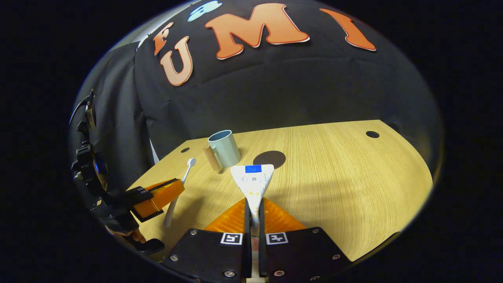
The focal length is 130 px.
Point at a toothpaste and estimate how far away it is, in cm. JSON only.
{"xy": [252, 176], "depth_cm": 14.6}
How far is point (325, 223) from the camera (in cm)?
13.6
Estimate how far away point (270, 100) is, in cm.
46.0
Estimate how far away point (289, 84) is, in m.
0.389
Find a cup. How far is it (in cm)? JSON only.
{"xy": [222, 152], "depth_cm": 34.6}
